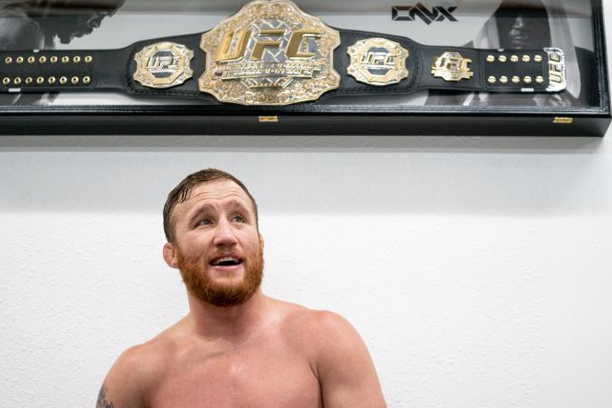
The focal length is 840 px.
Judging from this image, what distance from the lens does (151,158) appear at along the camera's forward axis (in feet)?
6.75

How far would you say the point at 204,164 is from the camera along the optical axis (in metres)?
2.04

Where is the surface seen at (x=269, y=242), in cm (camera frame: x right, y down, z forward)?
(-9, 9, 197)

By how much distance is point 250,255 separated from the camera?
1.58 m

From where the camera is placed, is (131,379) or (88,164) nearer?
(131,379)

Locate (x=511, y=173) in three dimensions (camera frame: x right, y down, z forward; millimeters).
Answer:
(489, -73, 1999)

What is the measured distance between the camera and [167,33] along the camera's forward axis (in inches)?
81.6

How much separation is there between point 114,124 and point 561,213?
1090 mm

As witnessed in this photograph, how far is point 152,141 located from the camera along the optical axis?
207cm

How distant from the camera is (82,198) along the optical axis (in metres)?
2.04

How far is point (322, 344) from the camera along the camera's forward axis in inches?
60.8

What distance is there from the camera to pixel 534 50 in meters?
2.01

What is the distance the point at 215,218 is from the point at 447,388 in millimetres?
664

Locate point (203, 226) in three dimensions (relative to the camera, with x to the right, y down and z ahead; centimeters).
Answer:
(-20, 4, 161)

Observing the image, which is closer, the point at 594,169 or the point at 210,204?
the point at 210,204

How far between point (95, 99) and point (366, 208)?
0.70m

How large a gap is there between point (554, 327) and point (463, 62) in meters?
0.65

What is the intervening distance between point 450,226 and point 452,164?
154 mm

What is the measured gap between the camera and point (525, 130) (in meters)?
2.01

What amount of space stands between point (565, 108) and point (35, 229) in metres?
1.29
